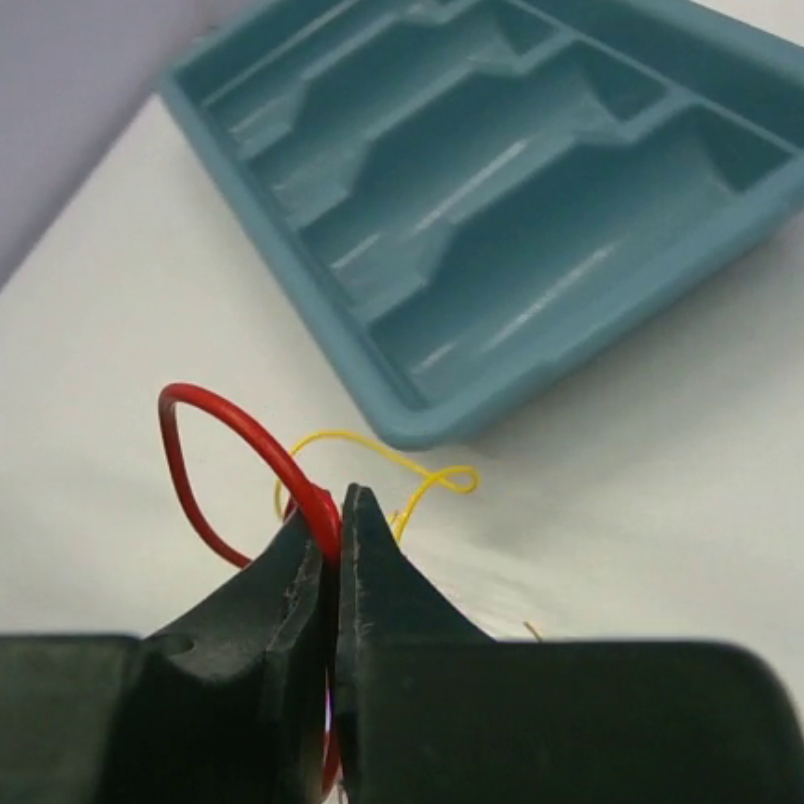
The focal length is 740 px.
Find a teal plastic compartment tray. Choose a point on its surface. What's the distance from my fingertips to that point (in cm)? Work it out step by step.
Where the fingertips would meet: at (340, 506), depth ≈ 14.9 cm
Teal plastic compartment tray: at (481, 162), depth ≈ 53.8 cm
Ahead = object depth - fingertip depth = 53.8 - 14.9 = 38.9 cm
Right of the fingertips ≈ 8.9 cm
Down from the fingertips ≈ -20.1 cm
Distance = sqrt(ahead^2 + right^2 + down^2) = sqrt(38.9^2 + 8.9^2 + (-20.1)^2) = 44.7 cm
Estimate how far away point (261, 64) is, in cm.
68.0
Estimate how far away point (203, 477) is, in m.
0.510
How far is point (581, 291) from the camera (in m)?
0.455
